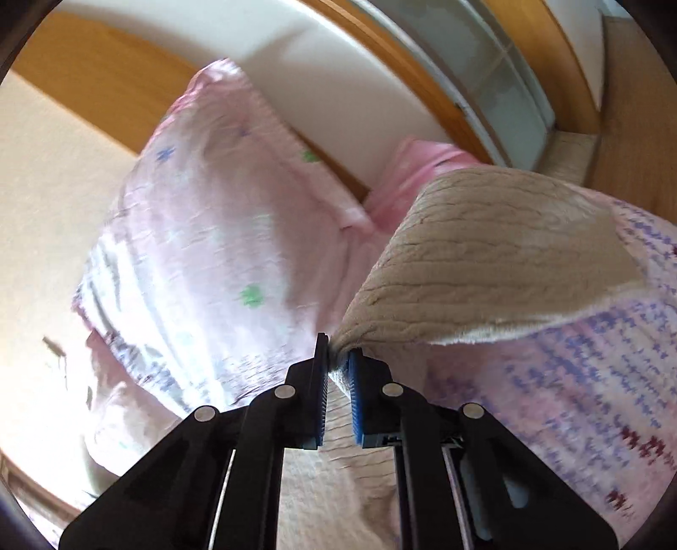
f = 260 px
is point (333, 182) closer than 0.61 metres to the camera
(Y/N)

Y

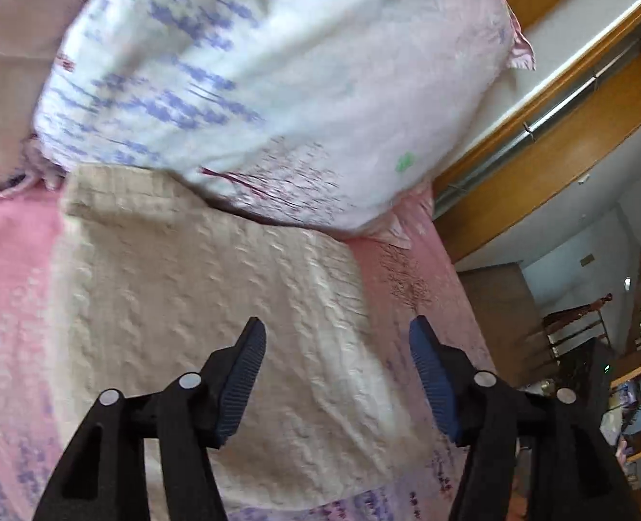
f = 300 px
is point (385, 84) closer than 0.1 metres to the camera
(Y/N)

N

